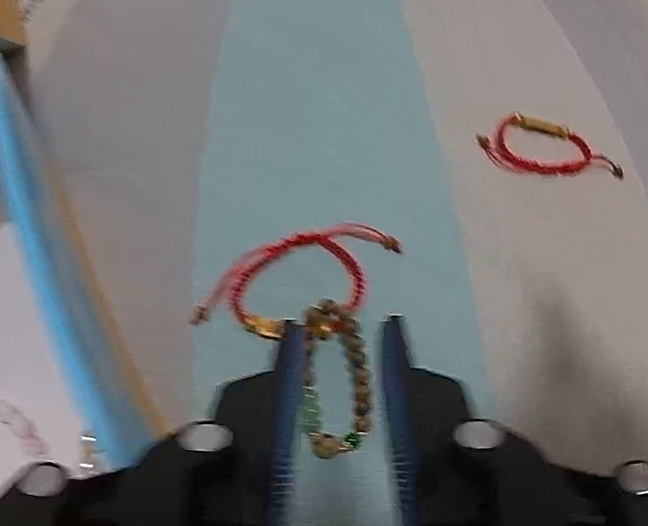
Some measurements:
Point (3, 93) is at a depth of 19 cm.
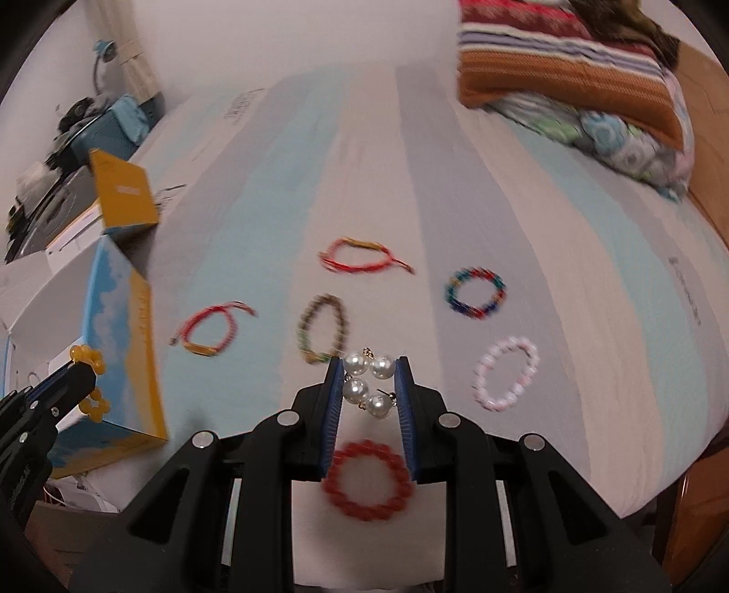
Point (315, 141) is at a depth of 52 cm.
